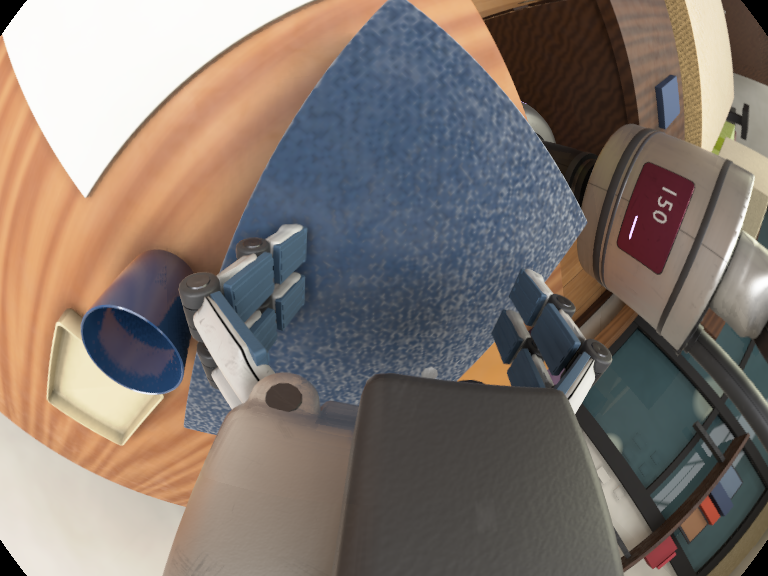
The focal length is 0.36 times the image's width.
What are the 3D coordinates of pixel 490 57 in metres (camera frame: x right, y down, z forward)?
(0.096, -0.208, 0.176)

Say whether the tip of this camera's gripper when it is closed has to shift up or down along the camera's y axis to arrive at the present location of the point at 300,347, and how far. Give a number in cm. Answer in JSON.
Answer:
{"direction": "down", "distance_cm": 4.3}

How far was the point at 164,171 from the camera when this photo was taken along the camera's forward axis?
0.505ft

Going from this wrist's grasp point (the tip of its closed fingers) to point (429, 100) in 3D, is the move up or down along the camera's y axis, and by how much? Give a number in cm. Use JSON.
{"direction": "up", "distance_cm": 9.2}

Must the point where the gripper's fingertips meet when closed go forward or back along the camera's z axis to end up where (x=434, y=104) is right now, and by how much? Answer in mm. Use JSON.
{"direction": "back", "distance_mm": 31}

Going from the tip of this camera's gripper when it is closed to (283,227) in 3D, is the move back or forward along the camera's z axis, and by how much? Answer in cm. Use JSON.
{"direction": "back", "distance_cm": 2.4}

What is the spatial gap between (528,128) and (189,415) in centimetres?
34.5

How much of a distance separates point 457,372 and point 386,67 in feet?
0.846

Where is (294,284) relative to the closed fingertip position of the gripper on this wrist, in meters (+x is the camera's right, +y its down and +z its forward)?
(-0.058, 0.001, -0.012)

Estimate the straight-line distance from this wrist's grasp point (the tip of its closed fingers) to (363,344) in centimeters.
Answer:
6.9

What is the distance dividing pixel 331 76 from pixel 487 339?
0.240m

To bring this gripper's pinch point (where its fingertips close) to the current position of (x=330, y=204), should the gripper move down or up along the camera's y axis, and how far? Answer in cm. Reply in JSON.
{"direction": "up", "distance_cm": 4.0}

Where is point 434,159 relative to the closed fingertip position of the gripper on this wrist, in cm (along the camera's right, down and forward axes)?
(1.5, -6.7, -1.3)

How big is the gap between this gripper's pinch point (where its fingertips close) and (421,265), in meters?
0.029

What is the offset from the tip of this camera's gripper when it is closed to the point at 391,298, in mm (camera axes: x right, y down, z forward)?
(-7, 9, 31)

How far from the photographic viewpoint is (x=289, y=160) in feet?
0.377

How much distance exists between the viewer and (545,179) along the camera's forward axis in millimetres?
165

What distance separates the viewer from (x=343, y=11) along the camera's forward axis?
5.10 inches

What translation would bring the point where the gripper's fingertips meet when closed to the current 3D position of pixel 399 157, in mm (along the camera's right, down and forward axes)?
(-4, -64, -19)

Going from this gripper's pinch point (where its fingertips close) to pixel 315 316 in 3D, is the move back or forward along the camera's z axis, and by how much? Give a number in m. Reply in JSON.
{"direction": "forward", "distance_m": 0.020}
